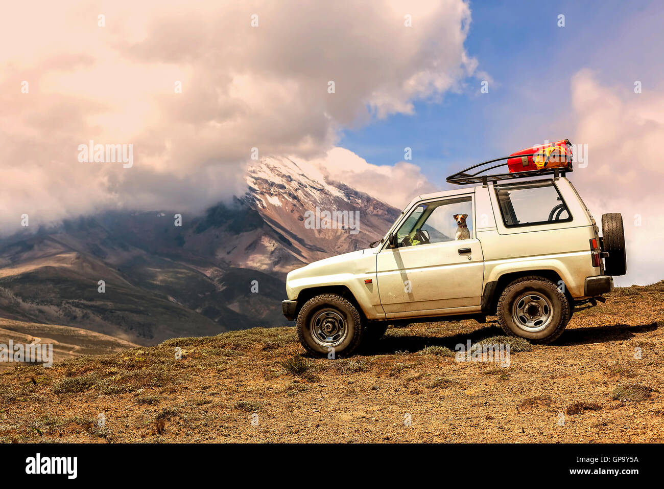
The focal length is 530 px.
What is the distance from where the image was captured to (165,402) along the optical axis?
7.92 m

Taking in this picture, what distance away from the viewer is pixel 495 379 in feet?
24.0

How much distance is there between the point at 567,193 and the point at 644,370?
3140mm

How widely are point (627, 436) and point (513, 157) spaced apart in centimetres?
516

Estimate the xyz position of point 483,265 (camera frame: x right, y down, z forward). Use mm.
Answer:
(2524, 353, 8797)

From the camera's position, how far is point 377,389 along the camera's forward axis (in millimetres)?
7605

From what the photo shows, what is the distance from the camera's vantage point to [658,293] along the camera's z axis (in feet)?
46.6

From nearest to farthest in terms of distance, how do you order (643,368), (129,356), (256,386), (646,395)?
1. (646,395)
2. (643,368)
3. (256,386)
4. (129,356)

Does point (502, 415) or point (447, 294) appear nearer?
point (502, 415)

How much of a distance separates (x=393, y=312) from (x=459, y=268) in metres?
1.38

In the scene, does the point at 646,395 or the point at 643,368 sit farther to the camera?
the point at 643,368

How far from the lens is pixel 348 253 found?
10039 mm

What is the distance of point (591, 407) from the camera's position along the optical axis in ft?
19.0

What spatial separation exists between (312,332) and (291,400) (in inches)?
89.5

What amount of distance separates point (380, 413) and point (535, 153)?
518 cm

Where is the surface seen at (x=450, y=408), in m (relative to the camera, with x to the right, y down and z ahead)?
(1.45, 2.00, 6.43)

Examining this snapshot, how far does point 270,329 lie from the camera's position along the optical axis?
634 inches

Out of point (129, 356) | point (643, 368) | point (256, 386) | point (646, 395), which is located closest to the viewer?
point (646, 395)

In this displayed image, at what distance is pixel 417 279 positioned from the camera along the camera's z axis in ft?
29.5

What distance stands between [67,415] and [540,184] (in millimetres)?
8254

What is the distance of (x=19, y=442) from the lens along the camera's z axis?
6320mm

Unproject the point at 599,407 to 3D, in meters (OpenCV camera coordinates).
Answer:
(2.93, 1.79, 5.79)

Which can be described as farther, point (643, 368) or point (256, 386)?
point (256, 386)
